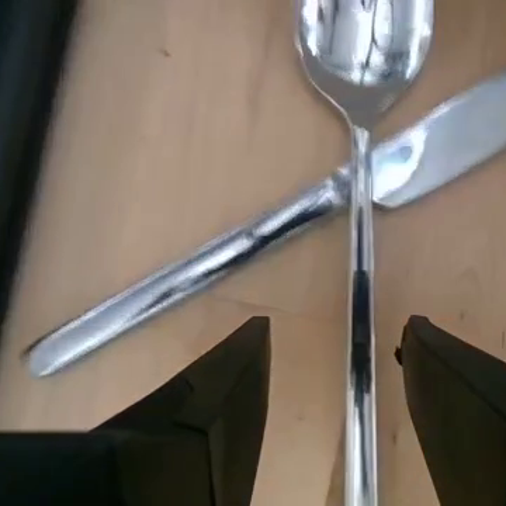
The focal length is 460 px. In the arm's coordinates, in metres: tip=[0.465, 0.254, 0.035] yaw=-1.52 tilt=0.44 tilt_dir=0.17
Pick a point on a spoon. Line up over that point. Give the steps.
Spoon: at (360, 167)
Going straight down, the gripper lands at: (340, 328)
Error right in the image ≈ 0.006 m
Error up in the image ≈ 0.049 m
Image right, in the arm's axes = (cos(yaw), sin(yaw)) = (cos(-1.52), sin(-1.52)) = (0.051, -0.999)
Image up, in the arm's axes = (-sin(yaw), cos(yaw)) = (0.999, 0.051)
Move = error right × image right + error up × image up = 0.006 × (0.051, -0.999) + 0.049 × (0.999, 0.051) = (0.049, -0.003) m
Goal = tip + move = (0.465, 0.254) + (0.049, -0.003) = (0.514, 0.251) m
Distance to move = √(0.049² + (-0.003)²) = 0.049 m
Lined up before the move (within 0.02 m)? 0.049 ≥ 0.02, so no
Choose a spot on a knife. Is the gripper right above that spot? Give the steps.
Knife: at (312, 211)
Going straight down, the gripper lands at: (340, 328)
Error right in the image ≈ -0.008 m
Error up in the image ≈ 0.036 m
Image right, in the arm's axes = (cos(yaw), sin(yaw)) = (cos(-1.52), sin(-1.52)) = (0.051, -0.999)
Image up, in the arm's axes = (-sin(yaw), cos(yaw)) = (0.999, 0.051)
Move = error right × image right + error up × image up = -0.008 × (0.051, -0.999) + 0.036 × (0.999, 0.051) = (0.036, 0.010) m
Goal = tip + move = (0.465, 0.254) + (0.036, 0.010) = (0.501, 0.264) m
Distance to move = √(0.036² + 0.010²) = 0.037 m
Lined up (within 0.02 m)? 0.037 ≥ 0.02, so no
